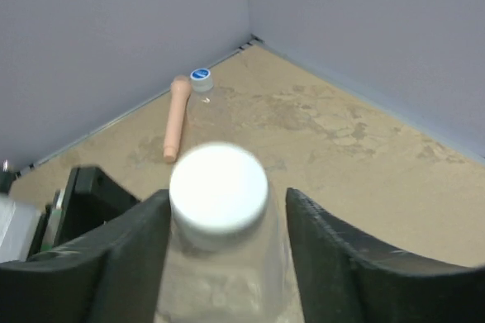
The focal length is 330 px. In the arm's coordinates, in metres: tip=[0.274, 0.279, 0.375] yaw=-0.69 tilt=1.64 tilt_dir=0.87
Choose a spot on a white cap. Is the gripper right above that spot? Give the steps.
White cap: pixel (219, 192)
Going straight down, the gripper lands at: (227, 196)
Gap right in the image ≈ 0.000 m
Gap up in the image ≈ -0.014 m
Image right, in the arm's axes = (cos(yaw), sin(yaw)) = (cos(-0.69), sin(-0.69)) = (0.771, -0.637)
Image up, in the arm's axes = (-sin(yaw), cos(yaw)) = (0.637, 0.771)
Move = gap right × image right + gap up × image up = 0.000 × (0.771, -0.637) + (-0.014) × (0.637, 0.771) = (-0.009, -0.011) m
New position = tip + move = (0.274, 0.279) + (-0.009, -0.011) = (0.265, 0.268) m
Distance to move = √((-0.009)² + (-0.011)²) = 0.014 m
Lined up (within 0.02 m)? 0.014 < 0.02, so yes
